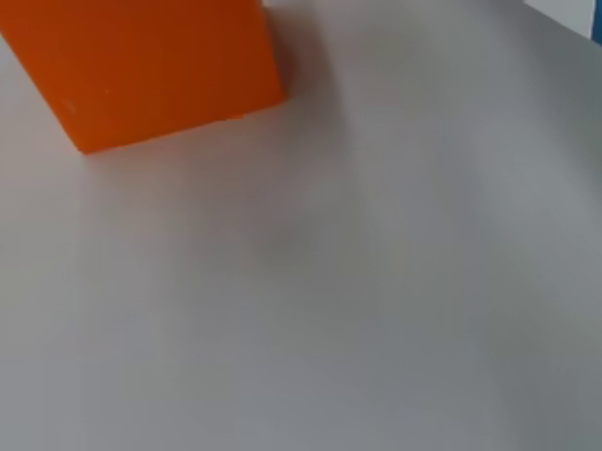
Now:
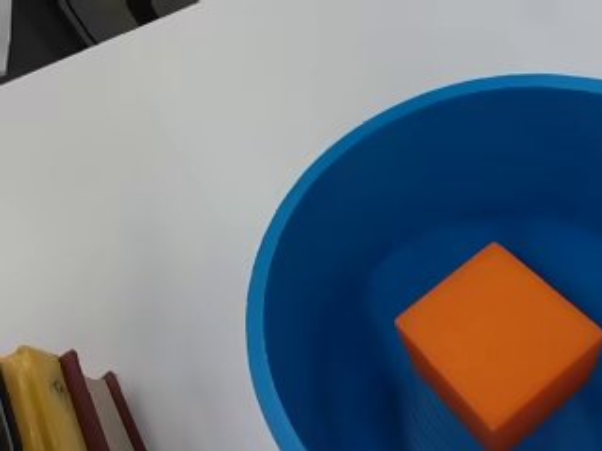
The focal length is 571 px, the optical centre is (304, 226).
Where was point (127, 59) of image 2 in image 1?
out of view
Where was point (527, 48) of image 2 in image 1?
out of view
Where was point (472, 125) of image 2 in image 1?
out of view
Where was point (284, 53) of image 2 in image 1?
out of view
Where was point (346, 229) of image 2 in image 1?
out of view
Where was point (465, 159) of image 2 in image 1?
out of view
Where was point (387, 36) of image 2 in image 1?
out of view
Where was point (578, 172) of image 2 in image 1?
out of view
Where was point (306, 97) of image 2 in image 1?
out of view
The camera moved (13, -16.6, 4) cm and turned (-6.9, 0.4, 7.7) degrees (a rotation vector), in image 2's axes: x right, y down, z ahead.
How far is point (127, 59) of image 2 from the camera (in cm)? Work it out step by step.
In image 1: out of view, so can't triangulate
Estimated depth ≈ 46.8 cm
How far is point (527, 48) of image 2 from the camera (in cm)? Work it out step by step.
In image 1: out of view, so can't triangulate
Estimated depth ≈ 35.1 cm
